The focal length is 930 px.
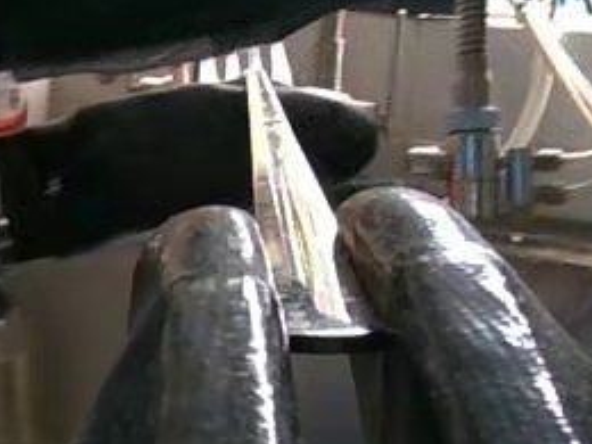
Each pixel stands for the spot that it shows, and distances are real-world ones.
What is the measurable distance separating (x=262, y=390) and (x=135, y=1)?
0.072 metres

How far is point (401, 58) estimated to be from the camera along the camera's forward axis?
602mm

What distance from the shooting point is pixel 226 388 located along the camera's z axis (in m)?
0.062

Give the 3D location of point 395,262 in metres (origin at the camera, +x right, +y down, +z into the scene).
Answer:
(0.009, 0.004, 0.083)

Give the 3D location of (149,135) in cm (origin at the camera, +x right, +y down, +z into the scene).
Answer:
(-2.6, -1.5, 15.6)

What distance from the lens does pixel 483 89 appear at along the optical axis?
1.358 feet

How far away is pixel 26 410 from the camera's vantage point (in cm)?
65.4

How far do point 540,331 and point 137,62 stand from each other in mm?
77

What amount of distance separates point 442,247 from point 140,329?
0.028 metres

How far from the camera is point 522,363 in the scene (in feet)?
0.213

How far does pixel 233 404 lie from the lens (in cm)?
6.1

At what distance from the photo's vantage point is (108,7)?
0.118 m

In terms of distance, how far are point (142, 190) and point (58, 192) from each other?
0.015 metres

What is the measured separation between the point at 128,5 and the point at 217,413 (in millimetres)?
74

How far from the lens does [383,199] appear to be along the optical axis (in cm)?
10.9

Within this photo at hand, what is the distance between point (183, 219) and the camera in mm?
100

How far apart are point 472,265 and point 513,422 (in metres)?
0.019

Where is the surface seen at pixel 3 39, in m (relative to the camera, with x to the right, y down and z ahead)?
(-0.038, -0.024, 0.115)
